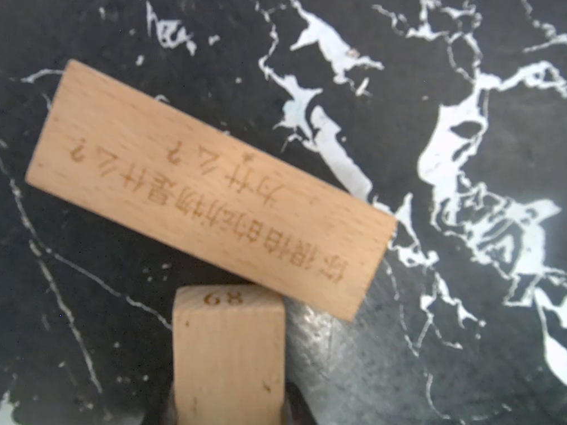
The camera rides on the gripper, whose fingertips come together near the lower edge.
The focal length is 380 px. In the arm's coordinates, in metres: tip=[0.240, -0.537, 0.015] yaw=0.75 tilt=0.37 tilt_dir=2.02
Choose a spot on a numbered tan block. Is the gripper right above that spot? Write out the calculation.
Numbered tan block: at (227, 354)
Going straight down, the gripper lands at: (237, 407)
Error right in the image ≈ -0.004 m
Error up in the image ≈ 0.020 m
Image right, in the arm's axes = (cos(yaw), sin(yaw)) = (cos(0.75), sin(0.75)) = (0.732, 0.682)
Image up, in the arm's axes = (-sin(yaw), cos(yaw)) = (-0.682, 0.732)
Move = error right × image right + error up × image up = -0.004 × (0.732, 0.682) + 0.020 × (-0.682, 0.732) = (-0.017, 0.012) m
New position = tip + move = (0.240, -0.537) + (-0.017, 0.012) = (0.223, -0.525) m
Distance to move = √((-0.017)² + 0.012²) = 0.021 m
Lined up (within 0.02 m)? 0.021 ≥ 0.02, so no
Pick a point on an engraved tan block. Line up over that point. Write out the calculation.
Engraved tan block: at (210, 191)
Going straight down, the gripper lands at: (237, 407)
Error right in the image ≈ -0.007 m
Error up in the image ≈ 0.053 m
Image right, in the arm's axes = (cos(yaw), sin(yaw)) = (cos(0.75), sin(0.75)) = (0.732, 0.682)
Image up, in the arm's axes = (-sin(yaw), cos(yaw)) = (-0.682, 0.732)
Move = error right × image right + error up × image up = -0.007 × (0.732, 0.682) + 0.053 × (-0.682, 0.732) = (-0.041, 0.034) m
New position = tip + move = (0.240, -0.537) + (-0.041, 0.034) = (0.199, -0.503) m
Distance to move = √((-0.041)² + 0.034²) = 0.053 m
Already lined up (within 0.02 m)? 0.053 ≥ 0.02, so no
